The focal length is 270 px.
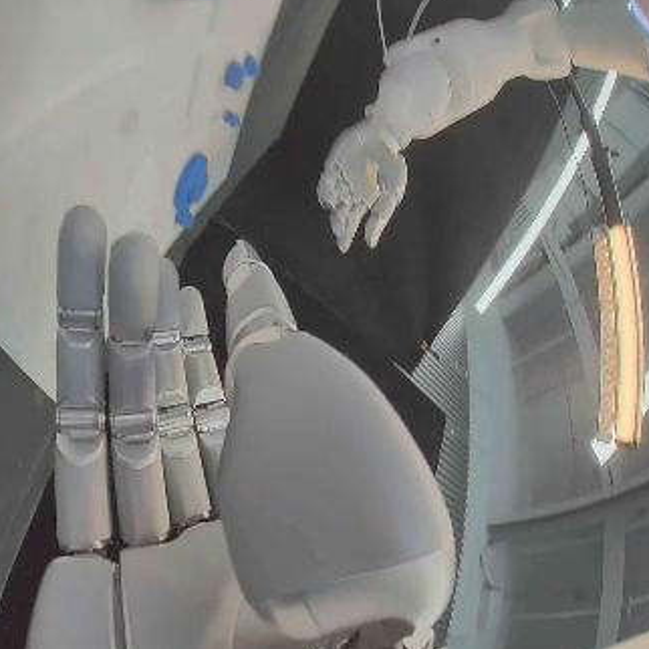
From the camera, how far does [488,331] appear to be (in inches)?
95.65

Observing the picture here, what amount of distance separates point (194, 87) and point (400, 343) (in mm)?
1302

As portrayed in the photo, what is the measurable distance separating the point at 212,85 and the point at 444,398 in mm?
1648

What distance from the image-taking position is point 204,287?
2.865 feet

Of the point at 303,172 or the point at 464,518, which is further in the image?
the point at 464,518

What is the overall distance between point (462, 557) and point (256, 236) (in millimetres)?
1709

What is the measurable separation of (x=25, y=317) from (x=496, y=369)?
9.214 feet

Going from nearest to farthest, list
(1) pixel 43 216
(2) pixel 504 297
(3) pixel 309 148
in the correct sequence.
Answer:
1. (1) pixel 43 216
2. (3) pixel 309 148
3. (2) pixel 504 297

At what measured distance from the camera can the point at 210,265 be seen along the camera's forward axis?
92.0 centimetres

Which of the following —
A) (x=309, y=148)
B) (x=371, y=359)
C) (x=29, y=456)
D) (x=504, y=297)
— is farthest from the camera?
(x=504, y=297)

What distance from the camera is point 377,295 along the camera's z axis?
4.000 feet

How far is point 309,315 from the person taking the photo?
1.082 metres

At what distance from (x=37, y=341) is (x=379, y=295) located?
3.908ft

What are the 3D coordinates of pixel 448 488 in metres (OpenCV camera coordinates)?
(0.706, 0.686, 1.331)

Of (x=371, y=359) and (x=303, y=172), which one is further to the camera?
(x=371, y=359)

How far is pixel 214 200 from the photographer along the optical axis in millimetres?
441

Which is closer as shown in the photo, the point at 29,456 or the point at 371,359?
the point at 29,456

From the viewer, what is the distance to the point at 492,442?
5.962 feet

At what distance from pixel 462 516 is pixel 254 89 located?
1775 mm

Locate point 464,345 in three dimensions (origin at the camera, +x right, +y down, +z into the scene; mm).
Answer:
(1058, 109, 1953)

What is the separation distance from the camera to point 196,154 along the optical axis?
0.874 feet

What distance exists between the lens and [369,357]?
47.05 inches

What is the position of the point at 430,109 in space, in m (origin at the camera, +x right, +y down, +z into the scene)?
(0.158, -0.238, 0.337)
